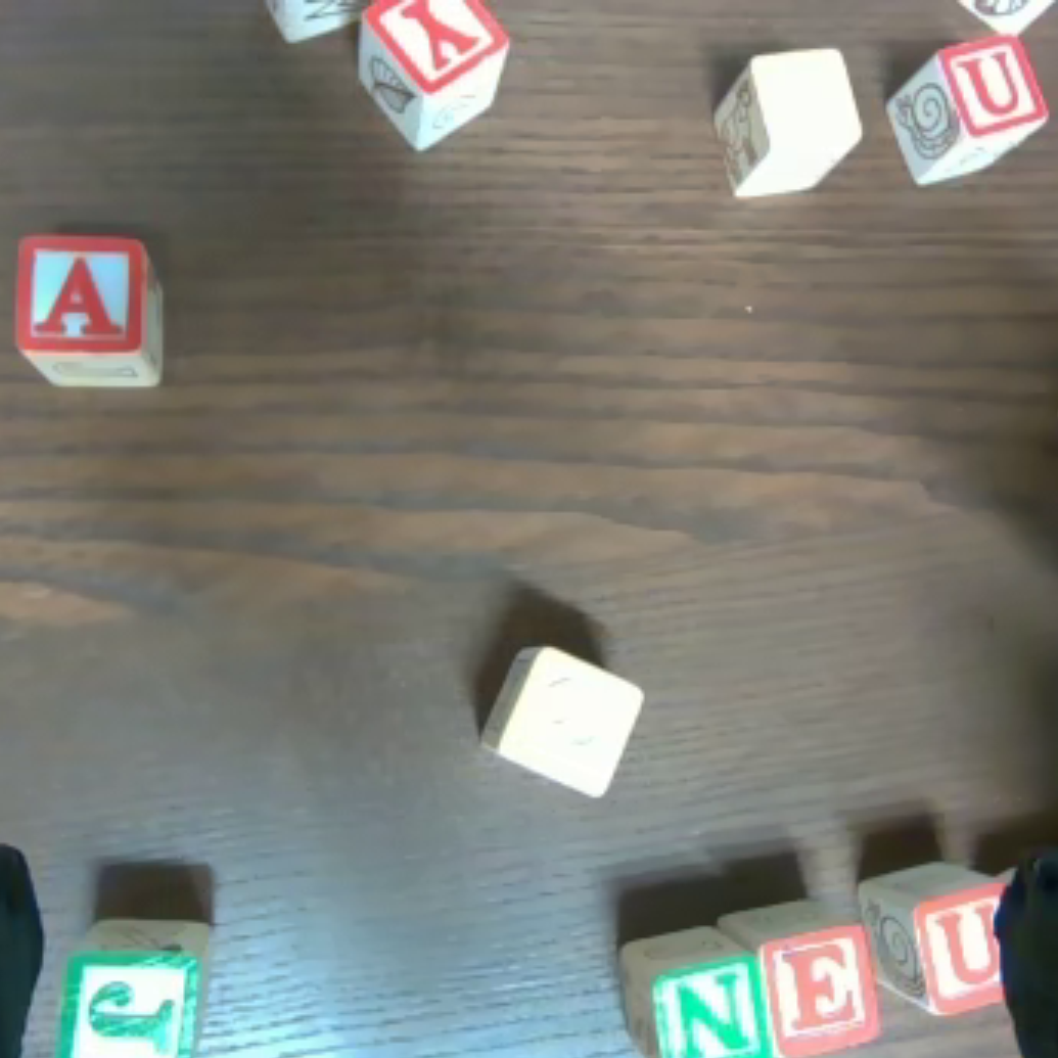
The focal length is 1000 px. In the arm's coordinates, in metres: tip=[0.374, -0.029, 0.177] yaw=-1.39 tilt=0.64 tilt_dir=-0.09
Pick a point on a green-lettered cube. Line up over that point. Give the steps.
Green-lettered cube: pixel (130, 1013)
Going straight down, the gripper lands at: (374, 775)
Gap right in the picture ≈ -0.057 m
Gap up in the picture ≈ -0.053 m
Picture right, in the arm's axes = (cos(yaw), sin(yaw)) = (cos(-1.39), sin(-1.39)) = (0.180, -0.984)
Picture up, in the arm's axes = (-sin(yaw), cos(yaw)) = (0.984, 0.180)
Move = gap right · picture right + gap up · picture up = -0.057 · (0.180, -0.984) + (-0.053) · (0.984, 0.180) = (-0.062, 0.047) m
New position = tip + move = (0.374, -0.029) + (-0.062, 0.047) = (0.312, 0.018) m
Distance to move = √((-0.062)² + 0.047²) = 0.078 m
Lined up already (within 0.02 m)? 0.078 ≥ 0.02, so no
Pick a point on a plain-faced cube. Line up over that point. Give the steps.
Plain-faced cube: pixel (565, 722)
Going straight down, the gripper lands at: (374, 775)
Gap right in the picture ≈ 0.045 m
Gap up in the picture ≈ 0.015 m
Picture right, in the arm's axes = (cos(yaw), sin(yaw)) = (cos(-1.39), sin(-1.39)) = (0.180, -0.984)
Picture up, in the arm's axes = (-sin(yaw), cos(yaw)) = (0.984, 0.180)
Move = gap right · picture right + gap up · picture up = 0.045 · (0.180, -0.984) + 0.015 · (0.984, 0.180) = (0.023, -0.042) m
New position = tip + move = (0.374, -0.029) + (0.023, -0.042) = (0.397, -0.071) m
Distance to move = √(0.023² + (-0.042)²) = 0.048 m
Lined up already (within 0.02 m)? 0.048 ≥ 0.02, so no
